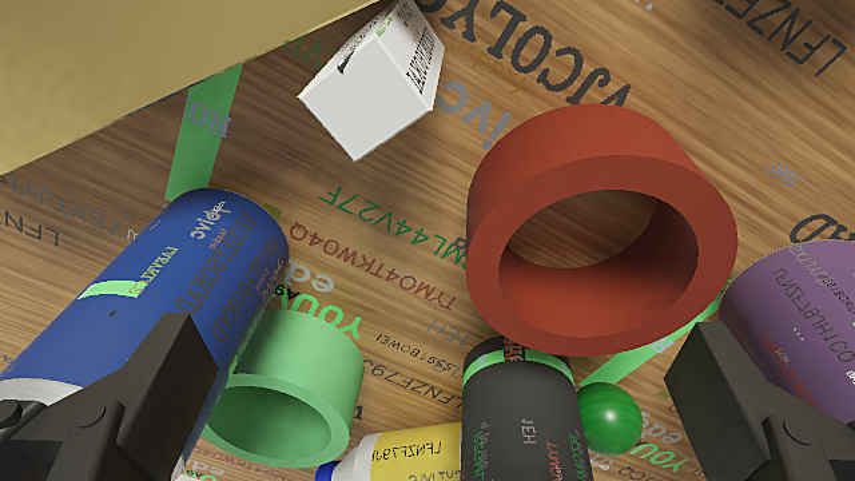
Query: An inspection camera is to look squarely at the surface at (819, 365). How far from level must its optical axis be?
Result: 0 deg.
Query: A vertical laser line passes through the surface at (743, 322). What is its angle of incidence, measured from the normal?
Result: 90 deg.
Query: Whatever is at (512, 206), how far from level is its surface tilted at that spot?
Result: 0 deg.
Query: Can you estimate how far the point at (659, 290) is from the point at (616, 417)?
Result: 103 mm.
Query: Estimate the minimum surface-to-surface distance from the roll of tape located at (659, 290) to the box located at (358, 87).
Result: 45 mm.
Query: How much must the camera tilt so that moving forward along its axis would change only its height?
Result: 37 deg.
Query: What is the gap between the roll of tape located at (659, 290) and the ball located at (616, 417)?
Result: 71 mm.
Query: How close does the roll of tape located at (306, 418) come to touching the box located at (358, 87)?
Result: 151 mm.
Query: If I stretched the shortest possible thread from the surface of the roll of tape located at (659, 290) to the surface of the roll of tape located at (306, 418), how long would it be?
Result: 107 mm.
